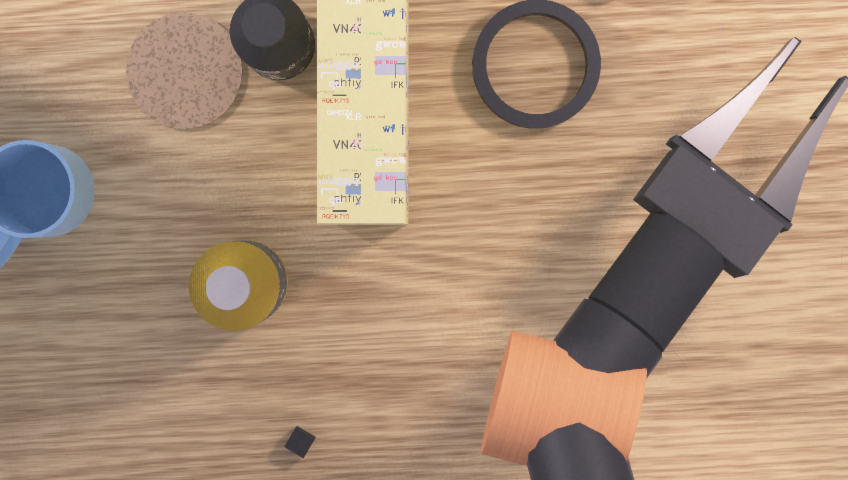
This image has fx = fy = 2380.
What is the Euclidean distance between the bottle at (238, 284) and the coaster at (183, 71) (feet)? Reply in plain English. They're about 0.8 feet apart.
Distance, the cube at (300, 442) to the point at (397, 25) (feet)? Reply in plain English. Roughly 1.3 feet.
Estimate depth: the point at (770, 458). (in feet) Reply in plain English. Roughly 5.9 feet from the viewpoint.
